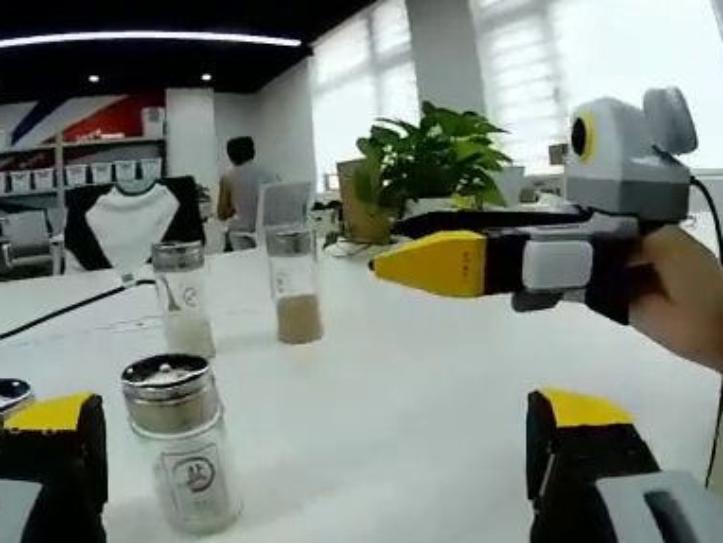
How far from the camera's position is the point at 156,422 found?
143 mm

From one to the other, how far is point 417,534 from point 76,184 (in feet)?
16.620

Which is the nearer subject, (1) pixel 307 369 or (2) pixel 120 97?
(1) pixel 307 369

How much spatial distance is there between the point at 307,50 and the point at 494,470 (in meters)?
4.736

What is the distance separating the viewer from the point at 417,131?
925 millimetres

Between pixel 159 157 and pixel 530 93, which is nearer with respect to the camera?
pixel 530 93

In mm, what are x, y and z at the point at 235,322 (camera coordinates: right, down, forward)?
(-166, 71, 511)

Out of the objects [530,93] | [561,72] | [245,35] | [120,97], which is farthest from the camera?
[120,97]

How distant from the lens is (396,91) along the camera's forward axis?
3.164 m

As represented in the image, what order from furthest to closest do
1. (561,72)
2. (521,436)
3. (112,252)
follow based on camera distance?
1. (561,72)
2. (112,252)
3. (521,436)

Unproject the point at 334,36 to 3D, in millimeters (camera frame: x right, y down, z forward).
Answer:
(-244, -2454, 3662)

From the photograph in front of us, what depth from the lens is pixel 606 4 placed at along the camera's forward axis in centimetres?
158.6

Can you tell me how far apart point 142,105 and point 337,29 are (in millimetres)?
2796

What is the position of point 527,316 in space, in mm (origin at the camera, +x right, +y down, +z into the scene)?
(203, 59, 457)

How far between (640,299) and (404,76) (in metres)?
3.300

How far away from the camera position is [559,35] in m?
1.907

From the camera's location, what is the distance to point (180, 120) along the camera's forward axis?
450.3cm

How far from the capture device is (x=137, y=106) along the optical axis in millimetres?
4298

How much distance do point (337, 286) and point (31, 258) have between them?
13.491ft

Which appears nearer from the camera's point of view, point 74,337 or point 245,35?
point 74,337

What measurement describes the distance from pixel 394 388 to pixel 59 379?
32.7 cm

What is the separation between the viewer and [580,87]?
1925 mm

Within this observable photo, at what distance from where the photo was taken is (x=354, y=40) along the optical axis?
343.1 centimetres
